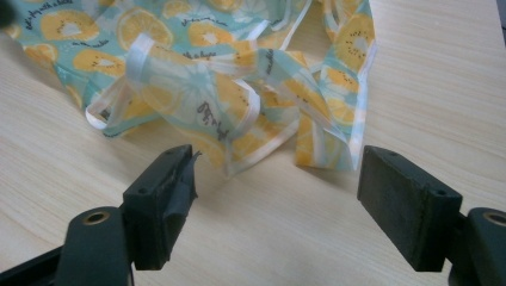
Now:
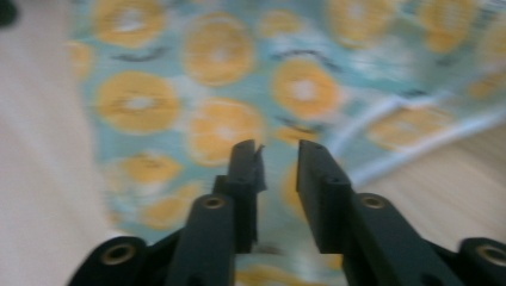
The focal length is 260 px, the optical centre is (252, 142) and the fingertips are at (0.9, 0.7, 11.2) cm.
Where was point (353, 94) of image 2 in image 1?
[241, 33]
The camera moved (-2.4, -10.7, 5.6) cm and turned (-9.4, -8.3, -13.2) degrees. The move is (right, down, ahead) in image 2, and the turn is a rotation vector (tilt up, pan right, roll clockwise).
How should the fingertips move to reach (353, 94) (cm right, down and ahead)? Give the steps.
In image 1: (241, 33)
Lens distortion: small
With the camera's turn undone = (241, 33) rotated by (9.4, 8.3, 13.2) degrees = (312, -18)
Shift in y = -18 - 94 = -112 px
Pixels from centre = -18 - 142 = -160 px
Depth = (focal length * move down - pixels from centre * move ahead) / shift = (260 * (-10.7) - (-160) * 5.6) / (-112) = (-2782 - (-896)) / (-112) = -1886 / (-112) = 16.8 cm
Right of the camera = (x - centre x) * depth / focal length = (353 - 252) * 16.8 / 260 = 6.5 cm
Down from the camera = (y - centre y) * depth / focal length = (94 - 142) * 16.8 / 260 = -3.1 cm
From the fingertips = (right, down, depth) - fingertips = (6.5, -3.1, 16.8) - (0.9, 0.7, 11.2) = (5.6, -3.8, 5.6) cm
Is that point where the fingertips would close? no
